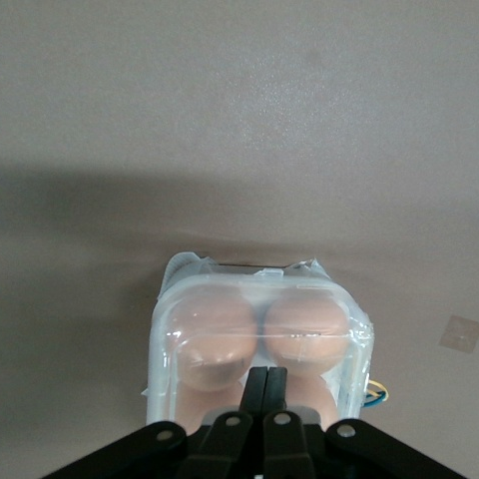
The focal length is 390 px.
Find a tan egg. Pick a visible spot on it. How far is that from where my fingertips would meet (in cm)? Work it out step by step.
Where the fingertips would meet: pixel (268, 390), depth ~ 16.4 cm
Tan egg: pixel (305, 326), depth ~ 17.7 cm
Ahead = object depth - fingertip depth = 17.7 - 16.4 = 1.3 cm
Right of the fingertips ~ 1.6 cm
Down from the fingertips ~ -2.4 cm
Distance = sqrt(ahead**2 + right**2 + down**2) = sqrt(1.3**2 + 1.6**2 + (-2.4)**2) = 3.2 cm
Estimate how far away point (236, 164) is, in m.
0.205
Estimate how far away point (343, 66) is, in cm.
20.7
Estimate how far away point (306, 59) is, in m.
0.201
